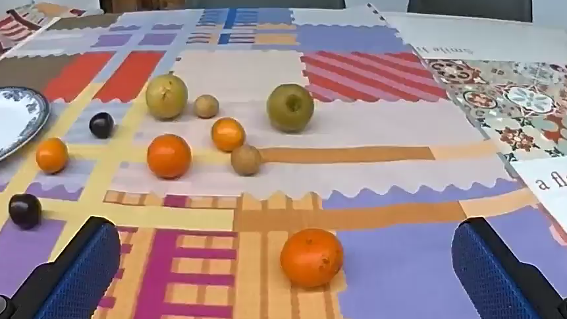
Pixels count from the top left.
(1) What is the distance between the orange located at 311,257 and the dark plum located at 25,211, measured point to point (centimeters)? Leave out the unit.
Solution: 22.4
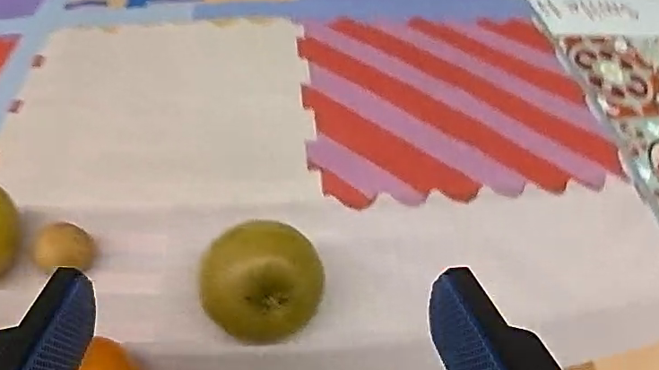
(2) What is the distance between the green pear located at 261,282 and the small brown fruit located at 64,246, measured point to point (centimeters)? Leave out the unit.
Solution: 9.3
